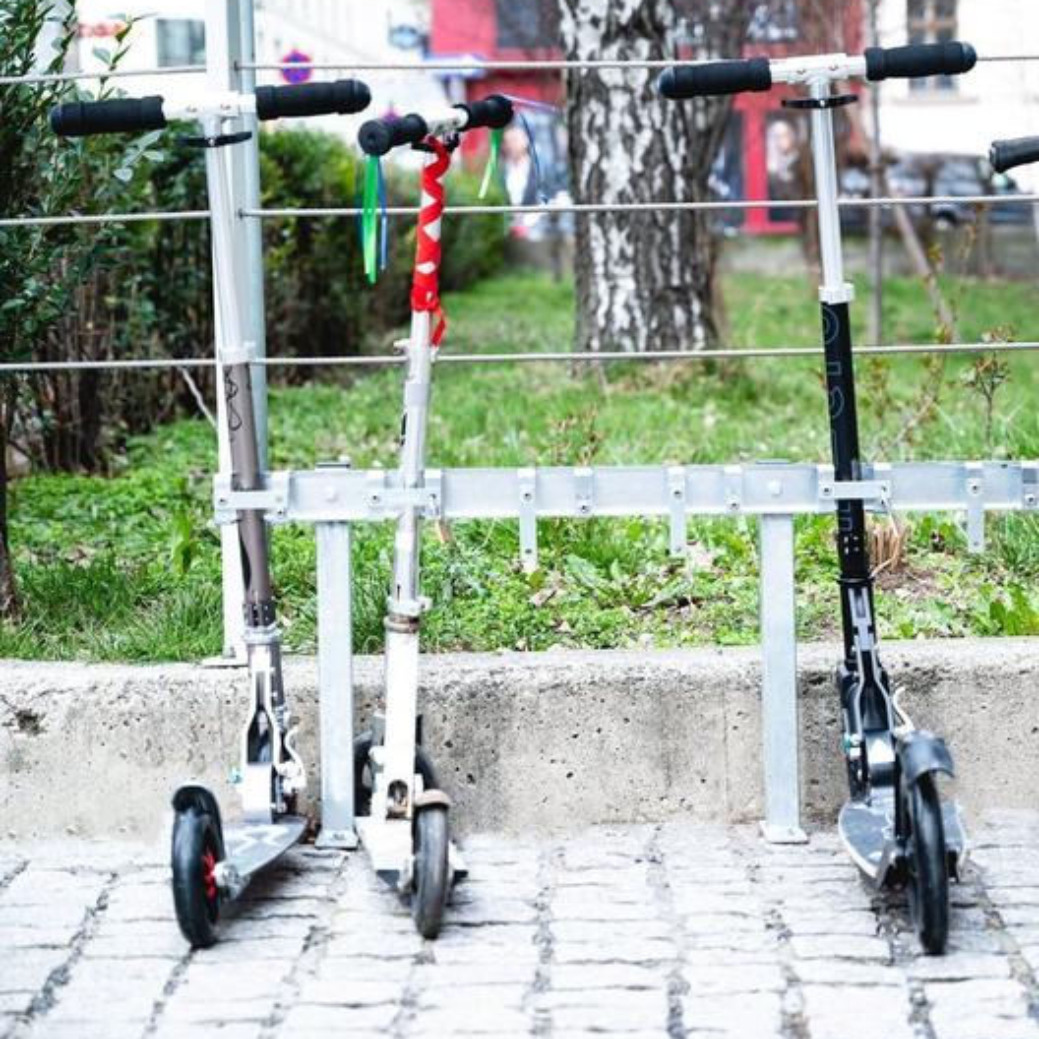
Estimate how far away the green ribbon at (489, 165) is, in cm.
427.3
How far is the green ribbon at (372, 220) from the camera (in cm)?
408.6
